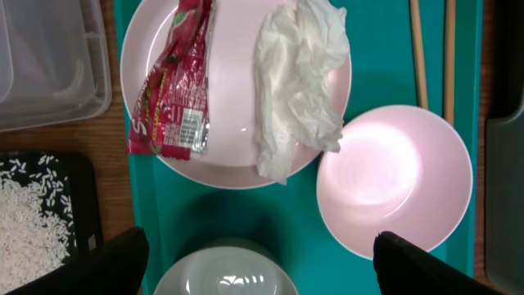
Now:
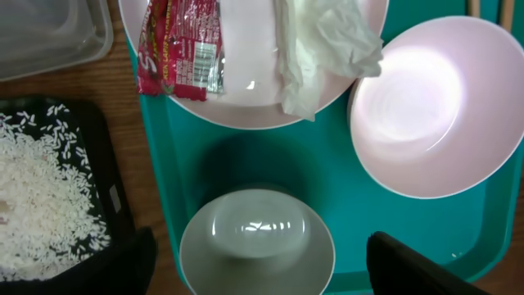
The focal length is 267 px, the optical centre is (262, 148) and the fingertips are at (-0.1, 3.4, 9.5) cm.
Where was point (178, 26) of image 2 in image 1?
[170, 94]
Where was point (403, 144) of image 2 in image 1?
[368, 207]
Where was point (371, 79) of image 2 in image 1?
[333, 153]
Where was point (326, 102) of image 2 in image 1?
[296, 168]
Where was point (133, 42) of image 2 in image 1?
[128, 107]
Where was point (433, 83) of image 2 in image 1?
[394, 155]
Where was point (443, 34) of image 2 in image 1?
[397, 118]
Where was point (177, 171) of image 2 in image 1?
[157, 225]
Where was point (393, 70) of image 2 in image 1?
[358, 142]
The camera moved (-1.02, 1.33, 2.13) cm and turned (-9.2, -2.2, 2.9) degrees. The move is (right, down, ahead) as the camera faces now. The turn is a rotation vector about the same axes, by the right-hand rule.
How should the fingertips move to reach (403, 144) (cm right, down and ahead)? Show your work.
Match in image 1: (368, 207)
Lens distortion: small
Corrected for the turn = (368, 207) rotated by (9.2, 2.2, -2.9) degrees = (380, 158)
Parallax in x = 380 - 403 = -23 px
Pixels from centre = 380 - 262 = 118 px
Depth = (focal length * move right - pixels from centre * move ahead) / parallax = (267 * (-1.02) - 118 * 2.13) / (-23) = (-272.34 - 251.34) / (-23) = -523.68 / (-23) = 22.8 cm
Right of the camera = (x - centre x) * depth / focal length = (403 - 262) * 22.8 / 267 = 12.0 cm
Down from the camera = (y - centre y) * depth / focal length = (144 - 148) * 22.8 / 267 = -0.3 cm
From the fingertips = (right, down, depth) - fingertips = (12.0, -0.3, 22.8) - (-0.1, 3.4, 9.5) = (12.1, -3.7, 13.3) cm
Between the fingers? no
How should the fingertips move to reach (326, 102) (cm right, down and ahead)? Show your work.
Match in image 1: (296, 168)
Lens distortion: small
Corrected for the turn = (296, 168) rotated by (9.2, 2.2, -2.9) degrees = (306, 123)
Parallax in y = 123 - 102 = 21 px
Pixels from centre = 123 - 148 = -25 px
Depth = (focal length * move down - pixels from centre * move ahead) / parallax = (267 * 1.33 - (-25) * 2.13) / 21 = (355.11 - (-53.25)) / 21 = 408.36 / 21 = 19.4 cm
Right of the camera = (x - centre x) * depth / focal length = (326 - 262) * 19.4 / 267 = 4.7 cm
Down from the camera = (y - centre y) * depth / focal length = (102 - 148) * 19.4 / 267 = -3.3 cm
From the fingertips = (right, down, depth) - fingertips = (4.7, -3.3, 19.4) - (-0.1, 3.4, 9.5) = (4.8, -6.7, 9.9) cm
Between the fingers? no
